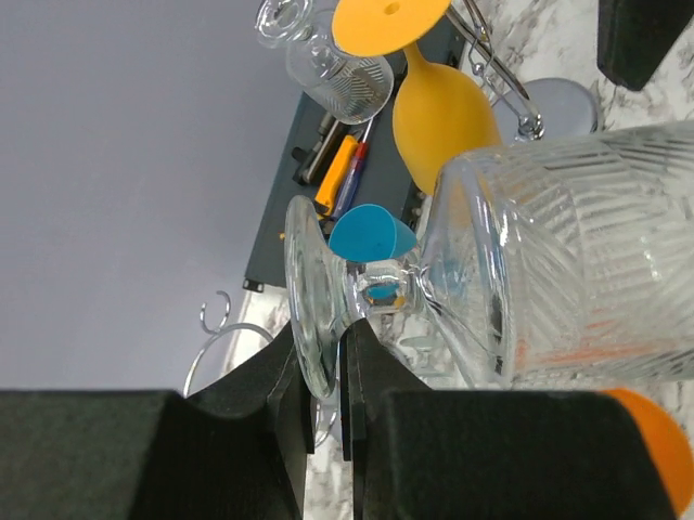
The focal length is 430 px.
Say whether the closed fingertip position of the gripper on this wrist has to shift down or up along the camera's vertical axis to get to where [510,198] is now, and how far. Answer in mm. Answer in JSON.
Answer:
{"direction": "up", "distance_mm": 33}

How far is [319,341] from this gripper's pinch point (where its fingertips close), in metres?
0.048

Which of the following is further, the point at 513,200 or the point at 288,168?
the point at 288,168

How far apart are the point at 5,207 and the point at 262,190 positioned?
0.378 meters

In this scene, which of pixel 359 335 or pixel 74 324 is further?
pixel 74 324

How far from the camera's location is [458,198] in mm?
102

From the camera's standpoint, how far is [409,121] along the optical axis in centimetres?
31.2

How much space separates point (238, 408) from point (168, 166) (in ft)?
2.170

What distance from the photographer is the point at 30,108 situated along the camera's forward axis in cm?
51.5

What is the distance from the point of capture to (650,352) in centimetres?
9.0

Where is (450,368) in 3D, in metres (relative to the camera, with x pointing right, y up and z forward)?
(0.122, -0.126, 0.517)

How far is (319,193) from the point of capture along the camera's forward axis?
645mm

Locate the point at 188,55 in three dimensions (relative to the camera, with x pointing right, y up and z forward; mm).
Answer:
(-248, 320, 643)

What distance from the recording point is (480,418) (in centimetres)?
3.3

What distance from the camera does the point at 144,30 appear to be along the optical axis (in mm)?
594

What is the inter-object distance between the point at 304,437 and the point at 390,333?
480mm

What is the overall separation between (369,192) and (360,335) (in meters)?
0.516

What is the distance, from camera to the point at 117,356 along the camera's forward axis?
2.084ft

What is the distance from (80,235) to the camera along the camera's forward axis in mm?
575

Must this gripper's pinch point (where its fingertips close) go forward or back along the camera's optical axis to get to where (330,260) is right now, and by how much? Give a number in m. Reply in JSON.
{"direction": "back", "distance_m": 0.035}

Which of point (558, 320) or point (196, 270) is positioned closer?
point (558, 320)

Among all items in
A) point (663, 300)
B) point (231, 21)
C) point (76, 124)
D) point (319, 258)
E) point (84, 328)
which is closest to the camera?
point (663, 300)

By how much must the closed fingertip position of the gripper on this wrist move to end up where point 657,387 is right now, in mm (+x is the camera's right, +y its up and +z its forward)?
(293, -95, 243)

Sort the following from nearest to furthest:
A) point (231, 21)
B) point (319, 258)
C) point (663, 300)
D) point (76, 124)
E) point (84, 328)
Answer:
1. point (663, 300)
2. point (319, 258)
3. point (76, 124)
4. point (84, 328)
5. point (231, 21)

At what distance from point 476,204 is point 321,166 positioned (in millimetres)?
600

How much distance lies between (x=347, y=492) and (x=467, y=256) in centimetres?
55.2

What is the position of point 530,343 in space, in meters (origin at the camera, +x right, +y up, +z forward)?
(0.037, -0.016, 0.088)
